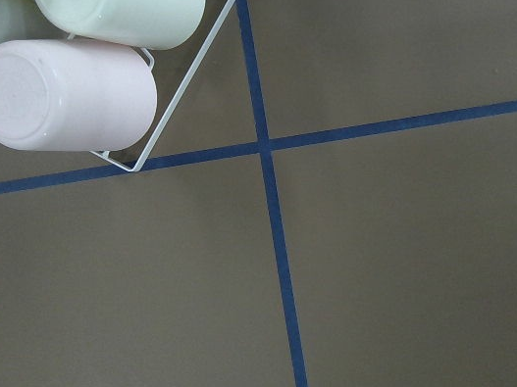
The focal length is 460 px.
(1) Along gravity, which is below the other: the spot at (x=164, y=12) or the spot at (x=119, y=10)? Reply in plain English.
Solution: It's the spot at (x=164, y=12).
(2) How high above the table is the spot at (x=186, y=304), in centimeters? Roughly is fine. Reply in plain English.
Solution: It's 0 centimetres up.
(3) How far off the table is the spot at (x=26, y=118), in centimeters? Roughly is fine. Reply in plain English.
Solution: Its height is 16 centimetres.
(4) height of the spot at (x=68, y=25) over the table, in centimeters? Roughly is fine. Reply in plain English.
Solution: It's 15 centimetres up.
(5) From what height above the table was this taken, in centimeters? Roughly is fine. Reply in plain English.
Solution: The camera is at 39 centimetres.
